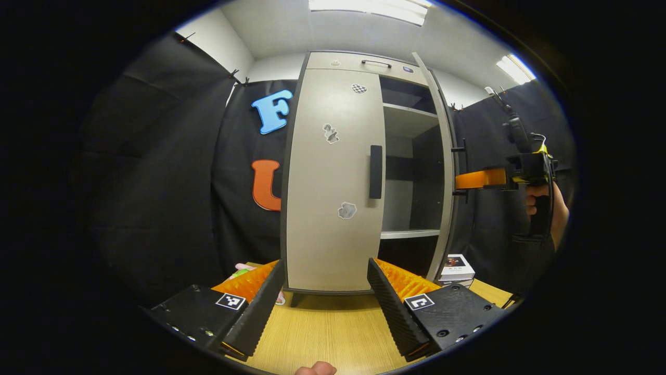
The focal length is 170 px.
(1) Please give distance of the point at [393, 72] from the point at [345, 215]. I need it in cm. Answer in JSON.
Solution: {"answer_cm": 55.8}
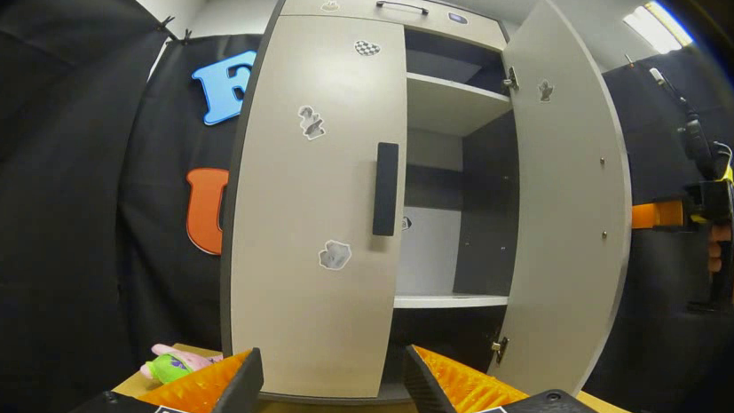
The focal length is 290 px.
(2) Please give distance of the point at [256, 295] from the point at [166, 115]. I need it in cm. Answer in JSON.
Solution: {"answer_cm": 77.2}
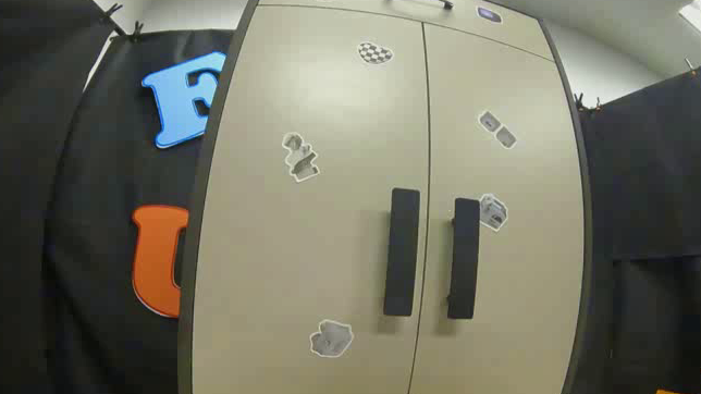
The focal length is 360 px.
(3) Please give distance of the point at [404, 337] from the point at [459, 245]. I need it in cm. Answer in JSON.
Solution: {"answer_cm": 12.7}
